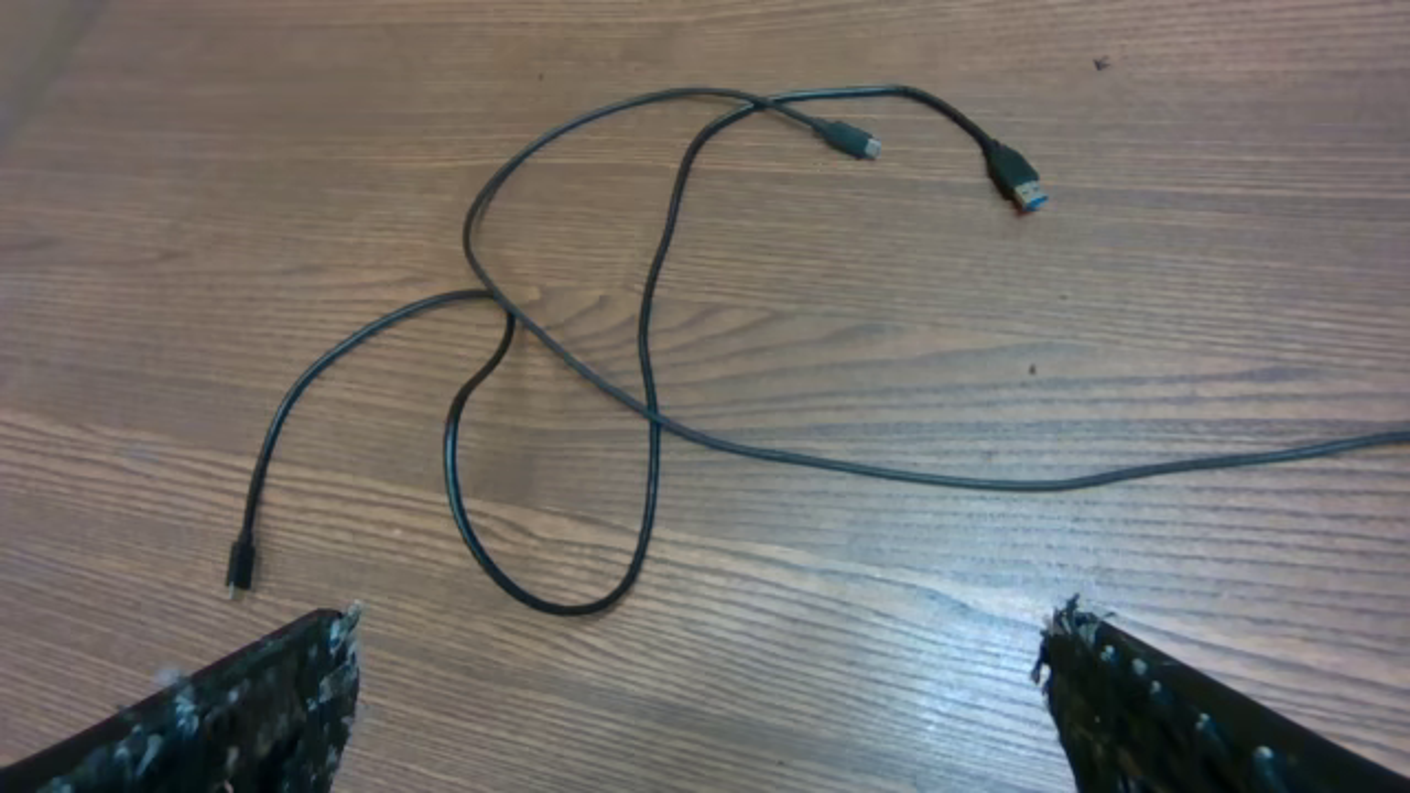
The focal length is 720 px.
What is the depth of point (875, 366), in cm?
34.8
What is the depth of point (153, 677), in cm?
33.9
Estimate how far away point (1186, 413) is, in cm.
31.5
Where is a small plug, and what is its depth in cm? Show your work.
Position in the image: (849, 139)
Edges: (824, 126), (877, 153)
Size in pixels = √((877 − 824)² + (153 − 126)²) = 59 px
True size ≈ 3.5 cm
Distance = focal length × true size ÷ size in pixels = 720 × 3.5 ÷ 59 = 42.7 cm
